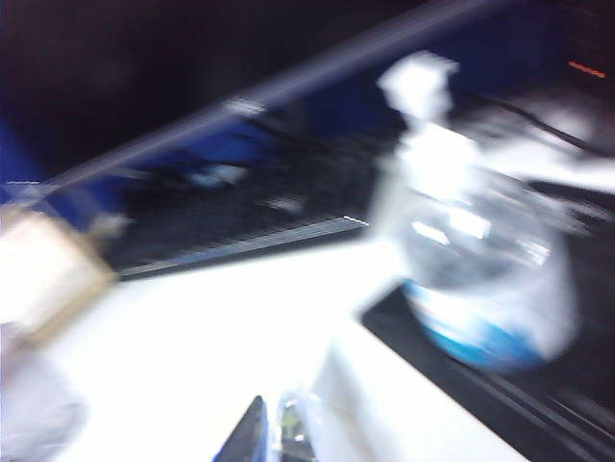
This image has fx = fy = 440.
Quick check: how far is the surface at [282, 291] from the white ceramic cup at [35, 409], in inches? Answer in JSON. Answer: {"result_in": 10.6}
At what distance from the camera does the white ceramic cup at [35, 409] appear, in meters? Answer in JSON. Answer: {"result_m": 0.421}
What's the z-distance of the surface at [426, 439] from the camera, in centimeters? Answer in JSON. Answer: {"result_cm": 23.2}
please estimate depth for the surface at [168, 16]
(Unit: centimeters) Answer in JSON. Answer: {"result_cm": 44.4}
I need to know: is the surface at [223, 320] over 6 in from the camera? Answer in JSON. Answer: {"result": true}
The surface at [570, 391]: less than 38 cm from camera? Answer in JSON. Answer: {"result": true}
